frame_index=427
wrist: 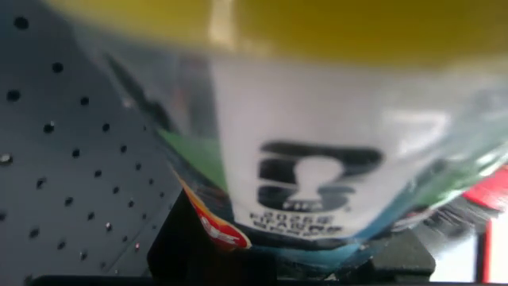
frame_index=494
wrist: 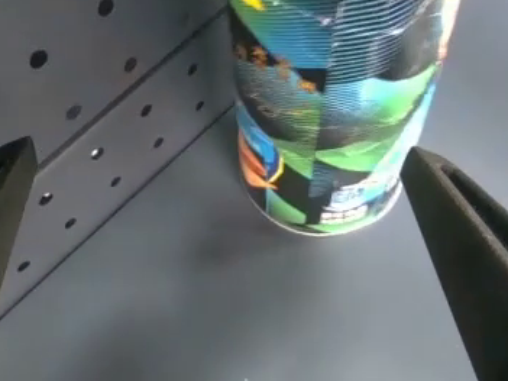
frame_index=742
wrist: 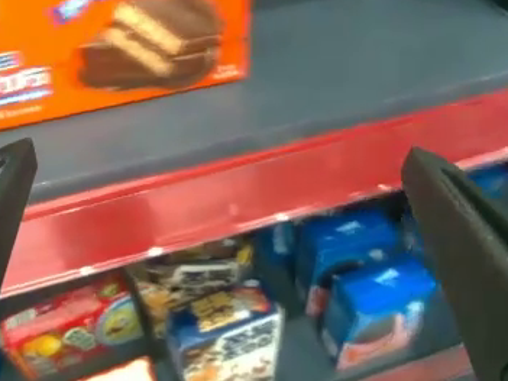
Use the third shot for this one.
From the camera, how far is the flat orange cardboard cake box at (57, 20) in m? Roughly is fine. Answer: ~0.22 metres
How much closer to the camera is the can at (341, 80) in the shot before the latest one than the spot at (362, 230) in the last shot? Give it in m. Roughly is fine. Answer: 0.46 metres
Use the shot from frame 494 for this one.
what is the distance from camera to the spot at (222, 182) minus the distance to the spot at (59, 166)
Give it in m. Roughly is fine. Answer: ~0.05 metres
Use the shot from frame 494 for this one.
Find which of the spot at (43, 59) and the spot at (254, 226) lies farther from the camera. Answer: the spot at (254, 226)
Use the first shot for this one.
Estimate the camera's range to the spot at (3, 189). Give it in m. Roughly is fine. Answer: ~0.14 metres
